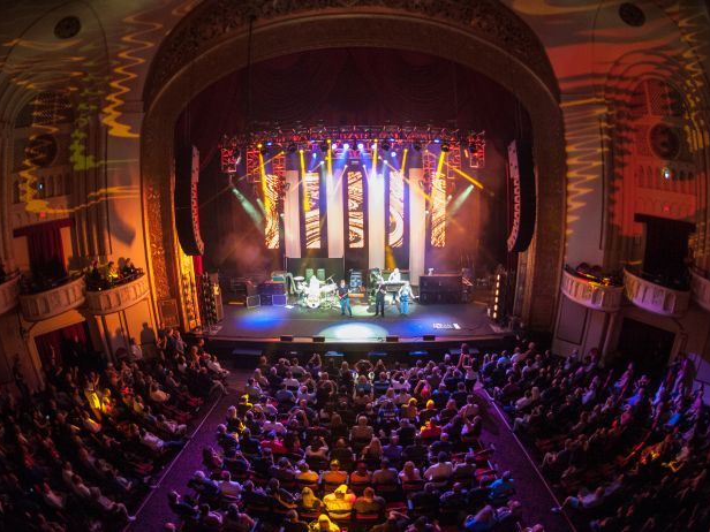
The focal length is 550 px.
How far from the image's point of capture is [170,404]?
36.9 feet

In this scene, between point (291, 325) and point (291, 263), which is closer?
point (291, 325)

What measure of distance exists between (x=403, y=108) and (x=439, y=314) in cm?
590

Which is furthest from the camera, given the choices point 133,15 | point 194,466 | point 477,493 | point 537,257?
point 537,257

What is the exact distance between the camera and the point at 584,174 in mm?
13517

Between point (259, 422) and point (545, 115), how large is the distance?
1021 centimetres

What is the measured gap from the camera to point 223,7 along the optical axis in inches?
521

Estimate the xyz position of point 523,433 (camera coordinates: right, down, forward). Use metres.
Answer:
(3.19, 3.17, 10.41)

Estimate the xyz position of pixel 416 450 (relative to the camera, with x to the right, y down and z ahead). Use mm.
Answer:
(983, 2956, 8761)

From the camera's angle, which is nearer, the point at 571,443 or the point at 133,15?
the point at 571,443

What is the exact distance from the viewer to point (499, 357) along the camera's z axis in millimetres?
12829

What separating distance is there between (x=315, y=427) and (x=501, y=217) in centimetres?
1165

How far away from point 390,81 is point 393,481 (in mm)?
10590

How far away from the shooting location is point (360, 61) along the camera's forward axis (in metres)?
14.8

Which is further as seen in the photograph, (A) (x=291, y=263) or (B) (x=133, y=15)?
(A) (x=291, y=263)

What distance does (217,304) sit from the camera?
15.5m

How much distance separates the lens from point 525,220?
1373 cm

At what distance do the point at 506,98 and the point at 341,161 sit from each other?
596 centimetres

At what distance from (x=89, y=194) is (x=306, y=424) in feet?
26.5

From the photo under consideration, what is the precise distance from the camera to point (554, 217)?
14.2m

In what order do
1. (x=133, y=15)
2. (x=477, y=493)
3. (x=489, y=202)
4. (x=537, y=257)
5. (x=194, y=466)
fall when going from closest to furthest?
(x=477, y=493) < (x=194, y=466) < (x=133, y=15) < (x=537, y=257) < (x=489, y=202)

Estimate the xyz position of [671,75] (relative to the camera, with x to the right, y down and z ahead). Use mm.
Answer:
(6687, -4035, 11730)

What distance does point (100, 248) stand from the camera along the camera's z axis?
13350mm
